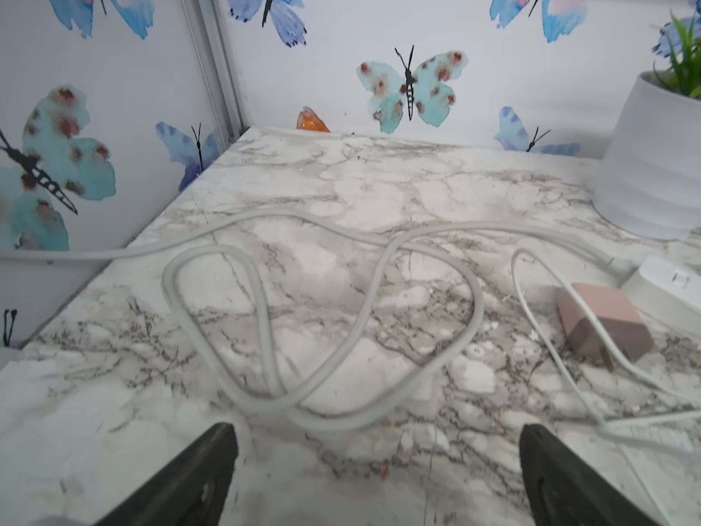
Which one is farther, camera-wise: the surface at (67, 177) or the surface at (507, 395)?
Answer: the surface at (67, 177)
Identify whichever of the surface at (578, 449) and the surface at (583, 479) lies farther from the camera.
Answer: the surface at (578, 449)
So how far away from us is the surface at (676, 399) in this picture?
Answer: 16.4 centimetres
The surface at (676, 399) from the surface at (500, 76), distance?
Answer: 39.4 centimetres
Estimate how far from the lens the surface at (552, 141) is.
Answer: 42.3 centimetres
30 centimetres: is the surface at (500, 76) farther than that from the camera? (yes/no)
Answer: yes
